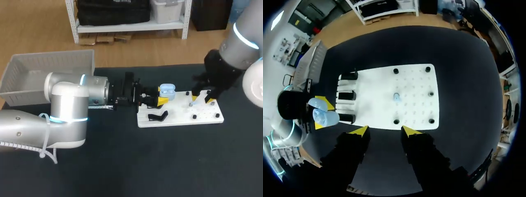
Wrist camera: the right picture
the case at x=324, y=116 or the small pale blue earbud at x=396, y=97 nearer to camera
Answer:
Going with the case.
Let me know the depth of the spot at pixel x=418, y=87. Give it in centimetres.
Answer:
Depth: 19.7 cm.
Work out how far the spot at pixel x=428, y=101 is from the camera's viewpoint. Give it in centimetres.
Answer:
Estimated at 18.7 cm.
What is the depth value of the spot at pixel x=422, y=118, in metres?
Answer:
Depth: 0.184 m.
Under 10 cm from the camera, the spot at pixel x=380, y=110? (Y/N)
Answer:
N.
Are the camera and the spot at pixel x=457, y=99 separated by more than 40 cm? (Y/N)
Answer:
N.
